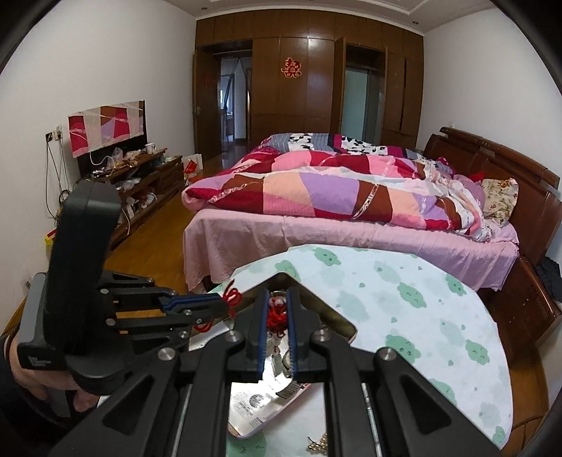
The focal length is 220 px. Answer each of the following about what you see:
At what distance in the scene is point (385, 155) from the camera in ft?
3.706

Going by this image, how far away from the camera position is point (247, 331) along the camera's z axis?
0.084 metres

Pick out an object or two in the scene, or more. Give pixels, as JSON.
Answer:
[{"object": "bead necklace", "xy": [278, 303]}]

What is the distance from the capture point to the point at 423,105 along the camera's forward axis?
7.258ft

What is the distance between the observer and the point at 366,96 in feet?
9.683

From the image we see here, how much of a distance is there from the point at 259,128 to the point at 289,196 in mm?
2582

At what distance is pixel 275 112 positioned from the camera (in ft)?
9.068

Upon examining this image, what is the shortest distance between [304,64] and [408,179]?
2534 millimetres

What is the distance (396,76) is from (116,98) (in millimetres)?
3506

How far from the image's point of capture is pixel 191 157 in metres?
2.744

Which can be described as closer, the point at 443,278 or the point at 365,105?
the point at 443,278

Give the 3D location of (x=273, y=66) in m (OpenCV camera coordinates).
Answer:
(-0.014, -2.486, 2.342)

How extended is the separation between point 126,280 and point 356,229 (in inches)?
32.39

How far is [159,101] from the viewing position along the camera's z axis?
1918 mm

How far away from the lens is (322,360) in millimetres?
68

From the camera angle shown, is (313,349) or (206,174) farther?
(206,174)

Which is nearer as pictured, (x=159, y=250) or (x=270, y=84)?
(x=159, y=250)

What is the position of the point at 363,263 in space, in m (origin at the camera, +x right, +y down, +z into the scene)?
(0.181, 0.047, 0.412)
